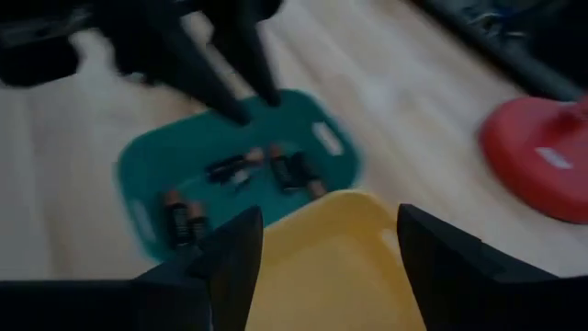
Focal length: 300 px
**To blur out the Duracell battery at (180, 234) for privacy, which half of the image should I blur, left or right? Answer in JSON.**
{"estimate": "left"}

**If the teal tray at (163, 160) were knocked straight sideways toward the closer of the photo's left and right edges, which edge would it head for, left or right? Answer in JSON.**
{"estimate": "left"}

